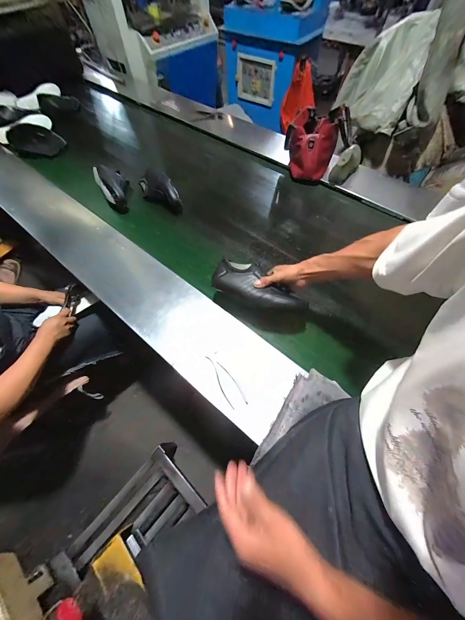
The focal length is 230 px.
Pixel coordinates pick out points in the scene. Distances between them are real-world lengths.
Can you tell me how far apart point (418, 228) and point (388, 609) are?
48.2cm

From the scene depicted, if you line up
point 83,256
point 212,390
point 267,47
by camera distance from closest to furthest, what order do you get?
point 212,390 < point 83,256 < point 267,47

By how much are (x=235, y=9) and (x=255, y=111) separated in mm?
595

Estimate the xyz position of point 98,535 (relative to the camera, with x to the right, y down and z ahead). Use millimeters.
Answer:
(-470, 792, 817)

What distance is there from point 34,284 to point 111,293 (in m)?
1.460

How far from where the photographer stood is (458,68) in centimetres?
90.9

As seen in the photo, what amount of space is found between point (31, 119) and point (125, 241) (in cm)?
106.4

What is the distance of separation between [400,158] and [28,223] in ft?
5.505

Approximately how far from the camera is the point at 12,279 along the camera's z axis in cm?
155.9

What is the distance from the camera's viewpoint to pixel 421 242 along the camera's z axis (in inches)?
12.38

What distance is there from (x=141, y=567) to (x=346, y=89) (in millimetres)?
2264

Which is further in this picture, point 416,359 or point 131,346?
point 131,346

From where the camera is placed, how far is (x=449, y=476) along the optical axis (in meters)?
0.233

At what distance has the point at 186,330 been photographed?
680mm

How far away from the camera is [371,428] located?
368 mm

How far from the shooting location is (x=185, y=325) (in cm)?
68.9

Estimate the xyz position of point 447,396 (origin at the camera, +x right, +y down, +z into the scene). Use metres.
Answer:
(0.224, 0.091, 0.242)

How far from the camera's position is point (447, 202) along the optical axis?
31.06 inches

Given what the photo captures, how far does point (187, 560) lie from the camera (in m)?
0.762

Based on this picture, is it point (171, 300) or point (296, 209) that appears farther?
point (296, 209)

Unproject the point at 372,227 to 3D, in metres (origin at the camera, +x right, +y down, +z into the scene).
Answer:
(0.578, -0.340, 0.958)

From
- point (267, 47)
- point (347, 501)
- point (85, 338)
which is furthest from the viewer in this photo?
point (267, 47)

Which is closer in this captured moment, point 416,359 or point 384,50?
point 416,359
